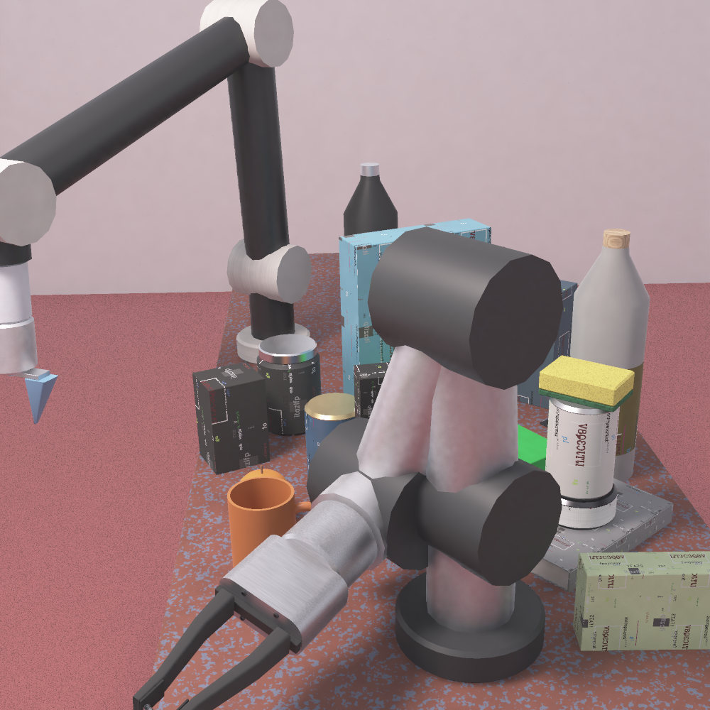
(1) What's the length of the vector from the sponge located at [586, 383] to the can located at [581, 449]?
Solution: 7.2 centimeters
(2) Can you tell how far the can located at [581, 449] is from the camera?
Solution: 101.5 centimeters
(3) Report the depth value at the sponge located at [586, 383].
Solution: 99.8 centimeters
(4) which is deeper the spot at [286, 262] or the box located at [231, 417]
Solution: The spot at [286, 262]
(5) Where along the depth axis is the jar located at [289, 380], counting from the camera?
Solution: 129.5 centimeters
